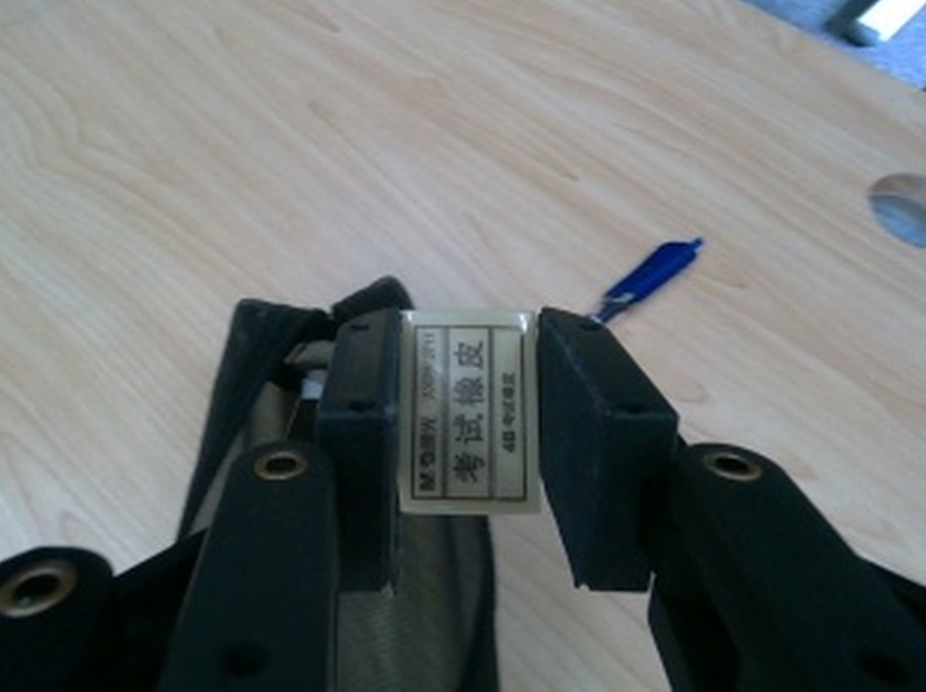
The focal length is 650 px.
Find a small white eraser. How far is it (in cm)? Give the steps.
Pixel: (468, 462)
Edge pixels: (467, 311), (467, 513)
Size in the image = 513 - 311 = 202 px
Actual size ≈ 3.2 cm
Depth = focal length * actual size / size in the image = 650 * 3.2 / 202 = 10.3 cm
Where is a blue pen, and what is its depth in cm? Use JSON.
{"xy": [673, 255], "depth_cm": 30.2}
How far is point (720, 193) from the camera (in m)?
0.331
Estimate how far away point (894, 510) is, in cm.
25.6
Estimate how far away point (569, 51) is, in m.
0.382
